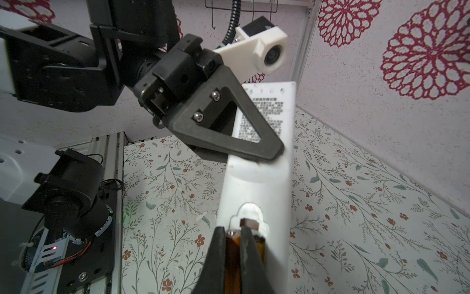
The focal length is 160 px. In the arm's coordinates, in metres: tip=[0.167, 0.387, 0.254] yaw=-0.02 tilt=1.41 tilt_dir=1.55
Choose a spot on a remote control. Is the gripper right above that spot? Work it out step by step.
Remote control: at (256, 193)
Going straight down, the gripper lands at: (231, 236)
Error right in the image ≈ 0.017 m
Error up in the image ≈ 0.022 m
Image right, in the arm's axes = (cos(yaw), sin(yaw)) = (cos(-0.02), sin(-0.02)) = (1.000, -0.020)
Image up, in the arm's axes = (-sin(yaw), cos(yaw)) = (0.020, 1.000)
Move = error right · image right + error up · image up = 0.017 · (1.000, -0.020) + 0.022 · (0.020, 1.000) = (0.017, 0.022) m
Goal = tip + move = (0.167, 0.387) + (0.017, 0.022) = (0.184, 0.409) m
Length of the move = √(0.017² + 0.022²) = 0.028 m
Lined up (within 0.02 m)? 0.028 ≥ 0.02, so no
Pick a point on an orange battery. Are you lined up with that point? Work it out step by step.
Orange battery: at (230, 256)
Going straight down, the gripper lands at: (231, 236)
Error right in the image ≈ -0.001 m
Error up in the image ≈ -0.011 m
Image right, in the arm's axes = (cos(yaw), sin(yaw)) = (cos(-0.02), sin(-0.02)) = (1.000, -0.020)
Image up, in the arm's axes = (-sin(yaw), cos(yaw)) = (0.020, 1.000)
Move = error right · image right + error up · image up = -0.001 · (1.000, -0.020) + (-0.011) · (0.020, 1.000) = (-0.001, -0.011) m
Goal = tip + move = (0.167, 0.387) + (-0.001, -0.011) = (0.166, 0.376) m
Length of the move = √((-0.001)² + (-0.011)²) = 0.011 m
Lined up (within 0.02 m)? 0.011 < 0.02, so yes
